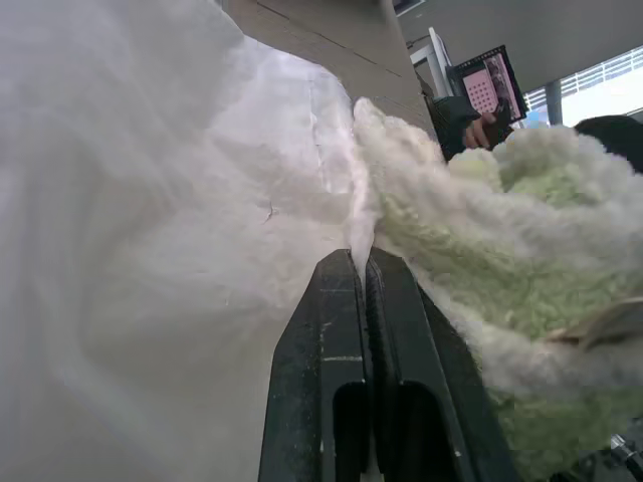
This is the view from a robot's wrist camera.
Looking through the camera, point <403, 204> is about eighty-nine millimetres away.
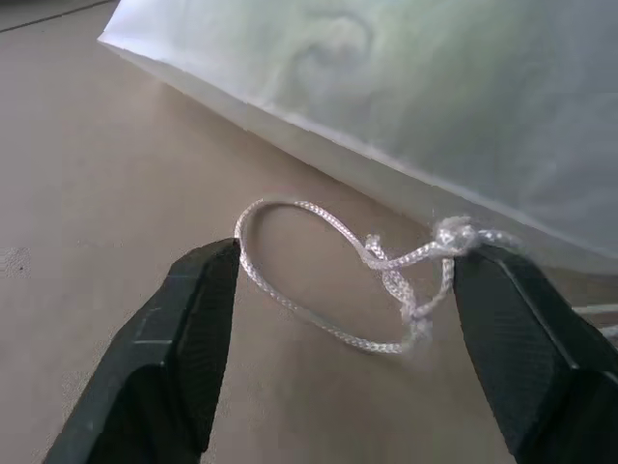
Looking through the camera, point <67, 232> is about one hundred twenty-five millimetres away.
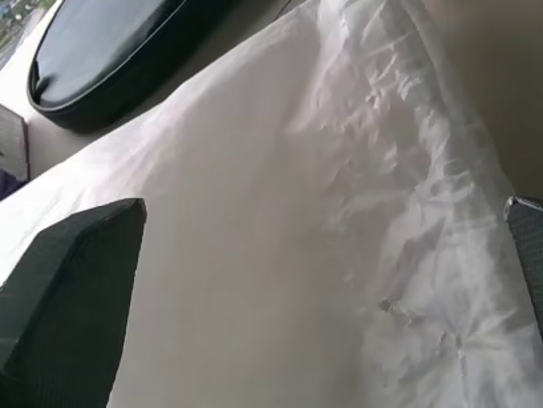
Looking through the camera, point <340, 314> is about one hundred fifteen millimetres away.
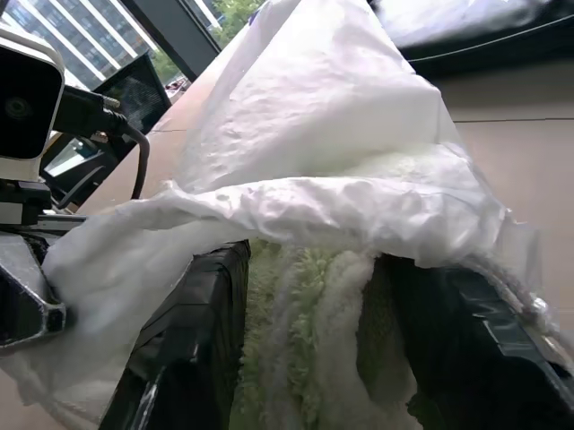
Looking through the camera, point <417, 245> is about sixty-three millimetres away.
